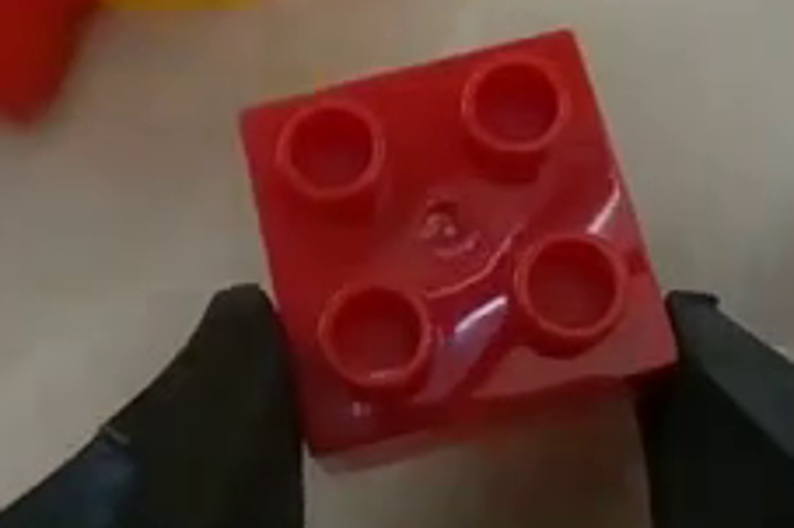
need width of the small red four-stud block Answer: About 31 mm.
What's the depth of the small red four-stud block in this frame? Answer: About 95 mm.
